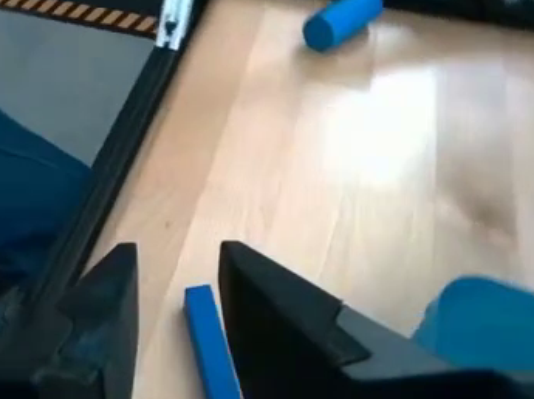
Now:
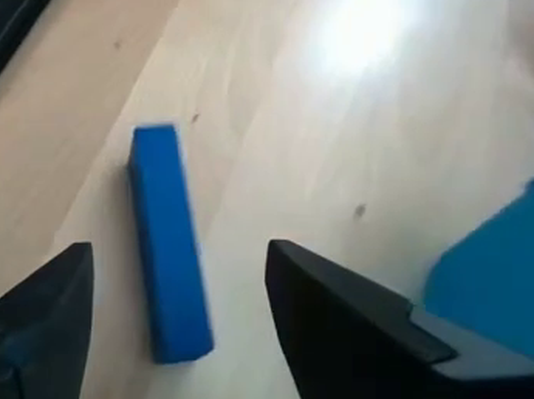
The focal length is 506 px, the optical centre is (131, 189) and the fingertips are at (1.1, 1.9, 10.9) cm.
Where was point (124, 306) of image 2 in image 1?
out of view
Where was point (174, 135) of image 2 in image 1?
[210, 291]
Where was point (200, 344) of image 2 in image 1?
out of view
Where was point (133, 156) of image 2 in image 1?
[186, 304]
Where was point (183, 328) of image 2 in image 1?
out of view
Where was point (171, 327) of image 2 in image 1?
out of view
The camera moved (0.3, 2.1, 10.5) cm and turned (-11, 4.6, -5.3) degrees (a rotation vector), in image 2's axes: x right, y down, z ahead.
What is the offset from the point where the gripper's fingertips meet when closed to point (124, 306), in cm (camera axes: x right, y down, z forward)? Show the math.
Same point in image 1: out of view, so can't triangulate
Depth: about 16.0 cm
Right of the camera = (x - centre x) * depth / focal length = (124 - 131) * 16.0 / 506 = -0.2 cm
Down from the camera = (y - centre y) * depth / focal length = (306 - 189) * 16.0 / 506 = 3.7 cm
From the fingertips = (right, down, depth) - fingertips = (-0.2, 3.7, 16.0) - (1.1, 1.9, 10.9) = (-1.3, 1.8, 5.1) cm
Between the fingers? no
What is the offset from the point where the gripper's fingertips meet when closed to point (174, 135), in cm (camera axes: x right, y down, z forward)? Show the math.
Same point in image 1: (210, 291)
Lens distortion: small
Corrected for the turn = (210, 291) rotated by (11, -4.6, 5.3) degrees = (163, 197)
Disparity in y = 197 - 135 = 62 px
Pixels from centre = 197 - 189 = 8 px
Depth = (focal length * move down - pixels from centre * move ahead) / disparity = (506 * 2.1 - 8 * 10.5) / 62 = (1062.6 - 84) / 62 = 978.6 / 62 = 15.8 cm
Right of the camera = (x - centre x) * depth / focal length = (174 - 131) * 15.8 / 506 = 1.3 cm
Down from the camera = (y - centre y) * depth / focal length = (135 - 189) * 15.8 / 506 = -1.7 cm
From the fingertips = (right, down, depth) - fingertips = (1.3, -1.7, 15.8) - (1.1, 1.9, 10.9) = (0.2, -3.6, 4.9) cm
Between the fingers? no
